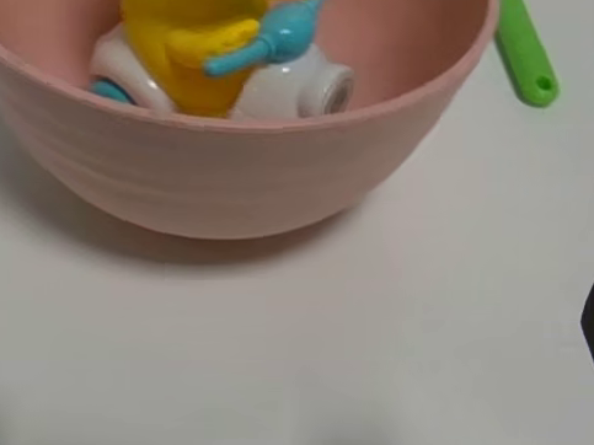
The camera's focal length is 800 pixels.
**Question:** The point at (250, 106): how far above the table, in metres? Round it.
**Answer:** 0.04

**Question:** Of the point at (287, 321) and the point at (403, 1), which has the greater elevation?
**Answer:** point at (403, 1)

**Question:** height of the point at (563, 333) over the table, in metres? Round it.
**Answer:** 0.00

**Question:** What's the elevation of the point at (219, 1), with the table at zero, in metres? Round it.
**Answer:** 0.07

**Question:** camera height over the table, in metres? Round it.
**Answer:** 0.19

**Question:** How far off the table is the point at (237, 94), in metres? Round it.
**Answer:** 0.04

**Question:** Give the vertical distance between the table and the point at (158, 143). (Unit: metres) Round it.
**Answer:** 0.07

